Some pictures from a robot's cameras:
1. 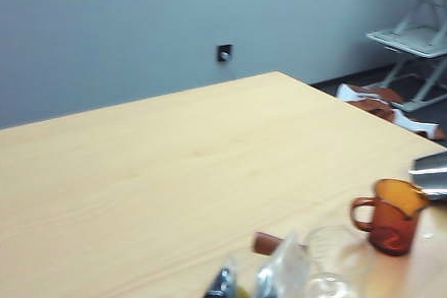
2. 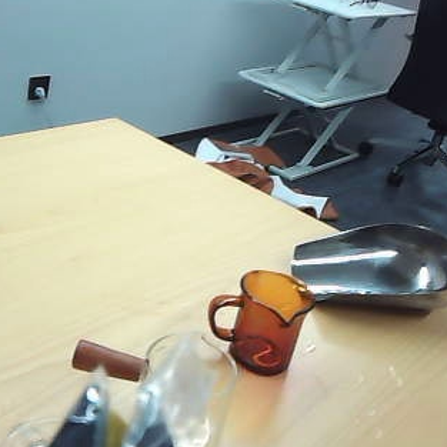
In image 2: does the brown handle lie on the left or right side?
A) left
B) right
A) left
